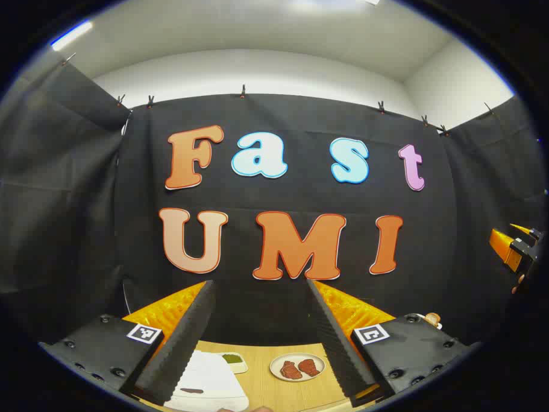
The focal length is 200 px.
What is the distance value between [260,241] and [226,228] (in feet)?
0.476

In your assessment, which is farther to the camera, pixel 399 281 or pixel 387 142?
pixel 387 142

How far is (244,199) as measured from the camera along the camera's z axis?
75.2 cm

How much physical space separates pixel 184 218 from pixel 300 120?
73.3 cm

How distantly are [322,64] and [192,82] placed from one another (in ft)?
3.770

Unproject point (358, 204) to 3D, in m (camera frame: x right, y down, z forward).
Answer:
(0.354, -0.005, 0.752)

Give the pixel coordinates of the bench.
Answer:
[288,392]

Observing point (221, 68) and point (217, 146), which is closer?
point (217, 146)

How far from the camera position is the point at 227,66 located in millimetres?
1058

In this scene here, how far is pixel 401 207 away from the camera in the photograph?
76.0 cm

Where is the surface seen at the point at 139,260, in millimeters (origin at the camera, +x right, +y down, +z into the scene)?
(-681, 320, 769)

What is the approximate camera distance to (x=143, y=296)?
0.747 metres

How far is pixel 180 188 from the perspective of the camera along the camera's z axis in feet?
2.546

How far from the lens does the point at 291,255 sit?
0.710 metres

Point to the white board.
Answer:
[211,386]

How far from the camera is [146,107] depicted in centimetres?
87.2

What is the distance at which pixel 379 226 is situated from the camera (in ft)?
2.420

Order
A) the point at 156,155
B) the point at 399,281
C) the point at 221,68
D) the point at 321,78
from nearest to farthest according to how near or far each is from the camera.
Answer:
the point at 399,281, the point at 156,155, the point at 221,68, the point at 321,78

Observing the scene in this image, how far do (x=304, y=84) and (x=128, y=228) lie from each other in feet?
5.087
